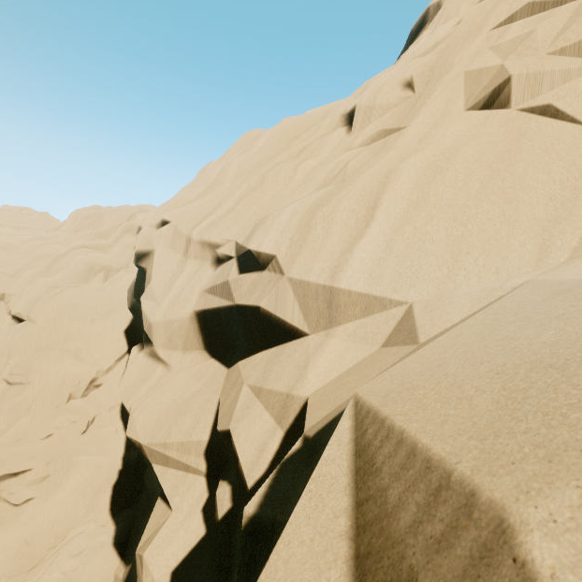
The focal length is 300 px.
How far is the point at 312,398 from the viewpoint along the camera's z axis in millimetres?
2637

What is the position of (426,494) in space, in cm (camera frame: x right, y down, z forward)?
(27, 40, 60)

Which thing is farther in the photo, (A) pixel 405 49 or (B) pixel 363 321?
(A) pixel 405 49

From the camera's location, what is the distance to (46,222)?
90.9ft

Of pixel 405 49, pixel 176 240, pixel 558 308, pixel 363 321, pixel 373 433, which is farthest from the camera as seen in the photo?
pixel 405 49

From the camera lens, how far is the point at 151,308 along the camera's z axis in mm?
6154

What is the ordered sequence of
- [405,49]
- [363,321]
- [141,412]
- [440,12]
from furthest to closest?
1. [405,49]
2. [440,12]
3. [141,412]
4. [363,321]

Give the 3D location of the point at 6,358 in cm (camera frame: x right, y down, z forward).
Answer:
(-1262, 300, 1324)

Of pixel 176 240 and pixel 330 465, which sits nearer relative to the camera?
pixel 330 465

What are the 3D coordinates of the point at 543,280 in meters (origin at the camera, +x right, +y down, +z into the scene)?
(1.52, -0.07, 1.81)

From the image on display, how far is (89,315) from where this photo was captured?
1410 cm

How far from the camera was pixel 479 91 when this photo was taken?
4052 mm

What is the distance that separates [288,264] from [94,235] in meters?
18.4

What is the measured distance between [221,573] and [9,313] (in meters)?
17.9

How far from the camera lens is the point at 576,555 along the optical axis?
1.18ft

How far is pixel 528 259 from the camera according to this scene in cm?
247

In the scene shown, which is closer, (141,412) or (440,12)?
(141,412)

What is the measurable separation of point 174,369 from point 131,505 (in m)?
10.7

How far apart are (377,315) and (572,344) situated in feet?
7.14

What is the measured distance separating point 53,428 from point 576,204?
17.1 meters

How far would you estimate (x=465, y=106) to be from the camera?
4.13 metres

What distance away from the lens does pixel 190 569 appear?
3168 mm

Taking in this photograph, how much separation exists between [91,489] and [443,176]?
1639 cm
